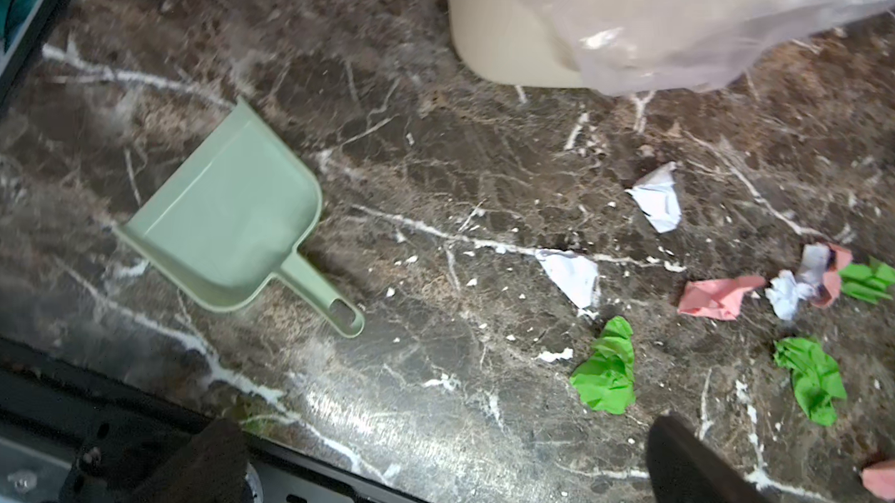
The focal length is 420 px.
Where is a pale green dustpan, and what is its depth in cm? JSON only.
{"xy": [221, 229], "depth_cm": 33.6}
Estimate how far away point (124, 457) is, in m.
0.30
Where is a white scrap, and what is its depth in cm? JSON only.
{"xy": [654, 194], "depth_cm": 37.6}
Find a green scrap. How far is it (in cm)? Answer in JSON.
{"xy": [800, 353], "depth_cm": 37.7}
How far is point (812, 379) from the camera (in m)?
0.38
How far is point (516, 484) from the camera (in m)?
0.35
